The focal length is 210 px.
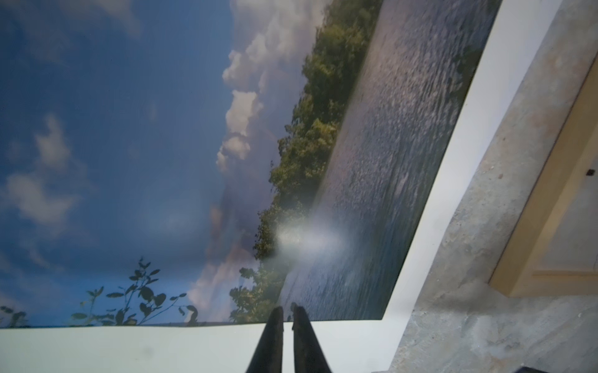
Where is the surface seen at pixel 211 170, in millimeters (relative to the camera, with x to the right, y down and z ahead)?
(-37, -12, 100)

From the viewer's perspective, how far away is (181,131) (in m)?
0.092

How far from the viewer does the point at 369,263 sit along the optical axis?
14.0cm

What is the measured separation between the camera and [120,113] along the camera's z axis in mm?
86

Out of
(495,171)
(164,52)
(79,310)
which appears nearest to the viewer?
(164,52)

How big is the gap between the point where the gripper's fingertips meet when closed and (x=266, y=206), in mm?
51

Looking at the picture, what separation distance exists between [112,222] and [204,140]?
55 millimetres

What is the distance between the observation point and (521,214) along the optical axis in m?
0.164

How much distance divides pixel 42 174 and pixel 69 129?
21mm

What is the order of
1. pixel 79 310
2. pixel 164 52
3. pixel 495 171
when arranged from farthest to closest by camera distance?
pixel 495 171
pixel 79 310
pixel 164 52

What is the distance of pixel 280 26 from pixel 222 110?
0.137 ft

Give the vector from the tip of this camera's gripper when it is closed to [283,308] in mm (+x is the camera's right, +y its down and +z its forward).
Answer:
(-3, 15, 40)

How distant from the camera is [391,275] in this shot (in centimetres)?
14.9

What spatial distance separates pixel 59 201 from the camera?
9.0cm

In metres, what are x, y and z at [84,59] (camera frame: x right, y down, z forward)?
(-0.077, -0.049, 0.078)

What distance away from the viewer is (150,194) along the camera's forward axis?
0.318 feet

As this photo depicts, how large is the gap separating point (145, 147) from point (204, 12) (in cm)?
5.6

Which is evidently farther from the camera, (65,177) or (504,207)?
(504,207)

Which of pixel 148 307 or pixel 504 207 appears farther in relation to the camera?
pixel 504 207

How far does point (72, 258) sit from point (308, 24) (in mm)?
147

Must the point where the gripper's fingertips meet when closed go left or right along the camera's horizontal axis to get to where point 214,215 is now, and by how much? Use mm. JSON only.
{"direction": "left", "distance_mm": 37}

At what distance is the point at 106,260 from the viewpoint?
0.101 m

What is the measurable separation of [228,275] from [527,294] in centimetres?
24.1

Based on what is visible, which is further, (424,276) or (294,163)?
(424,276)

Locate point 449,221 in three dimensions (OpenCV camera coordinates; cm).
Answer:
(11.4, 1.5, 14.7)

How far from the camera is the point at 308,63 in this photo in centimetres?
9.6

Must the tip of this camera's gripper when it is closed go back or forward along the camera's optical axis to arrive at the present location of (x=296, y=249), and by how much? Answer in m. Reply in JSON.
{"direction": "forward", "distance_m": 0.030}
